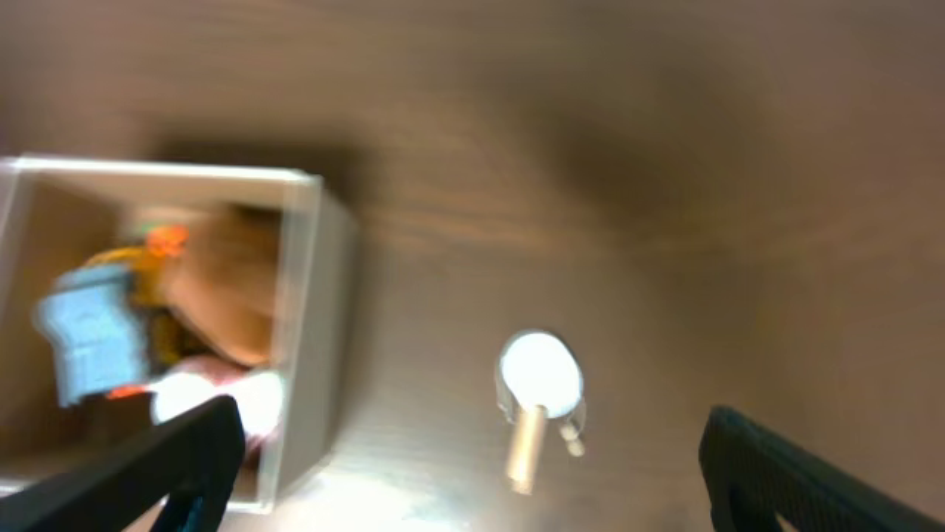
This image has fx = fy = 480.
Sweeping your eyes across from the left edge, would the brown toy be seen after or before the midpoint? before
Suppose a half-photo thumbnail must include the brown toy. Which half, right or left, should it show? left
